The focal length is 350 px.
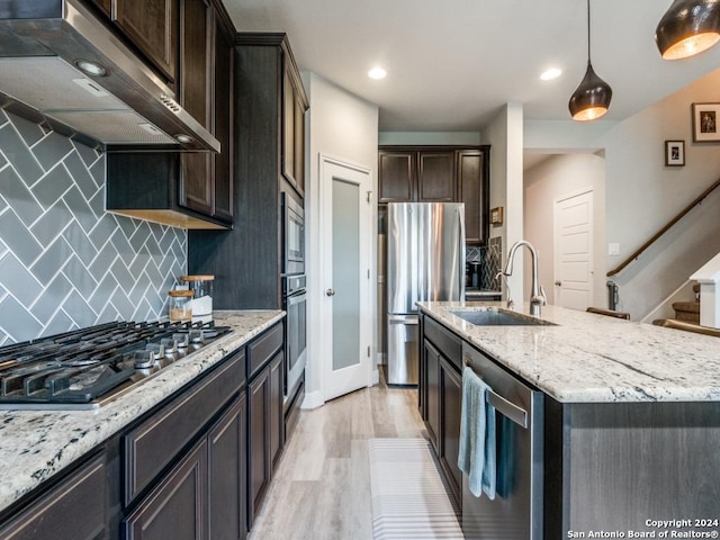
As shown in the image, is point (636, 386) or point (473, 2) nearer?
point (636, 386)

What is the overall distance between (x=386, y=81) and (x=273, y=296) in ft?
7.37

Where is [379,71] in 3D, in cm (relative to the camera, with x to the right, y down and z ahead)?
(17, -167, 298)

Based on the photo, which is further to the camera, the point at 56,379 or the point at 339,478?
the point at 339,478

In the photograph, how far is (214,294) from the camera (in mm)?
2096

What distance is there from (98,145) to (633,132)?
5.20 meters

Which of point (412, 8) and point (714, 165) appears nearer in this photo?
point (412, 8)

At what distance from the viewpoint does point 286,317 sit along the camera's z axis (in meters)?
2.19

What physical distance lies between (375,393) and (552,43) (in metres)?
3.19

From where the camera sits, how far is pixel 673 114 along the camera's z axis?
4258 mm

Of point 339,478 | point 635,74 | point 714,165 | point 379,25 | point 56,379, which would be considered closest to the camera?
point 56,379

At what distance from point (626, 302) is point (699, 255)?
39.4 inches

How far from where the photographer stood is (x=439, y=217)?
3521mm

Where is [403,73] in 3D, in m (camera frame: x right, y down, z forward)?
(0.37, -1.68, 3.04)

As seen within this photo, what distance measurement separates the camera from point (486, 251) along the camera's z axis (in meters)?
4.18

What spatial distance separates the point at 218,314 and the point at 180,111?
115 cm

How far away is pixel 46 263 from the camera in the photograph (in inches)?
45.4

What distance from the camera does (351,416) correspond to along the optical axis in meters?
2.77

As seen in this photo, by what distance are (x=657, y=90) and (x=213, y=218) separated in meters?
4.15

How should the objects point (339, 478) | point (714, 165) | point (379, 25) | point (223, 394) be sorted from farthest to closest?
point (714, 165), point (379, 25), point (339, 478), point (223, 394)

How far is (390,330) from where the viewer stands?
353 centimetres

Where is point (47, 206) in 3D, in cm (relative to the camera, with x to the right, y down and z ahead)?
(-103, -21, 117)

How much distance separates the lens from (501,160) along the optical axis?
3.74 metres
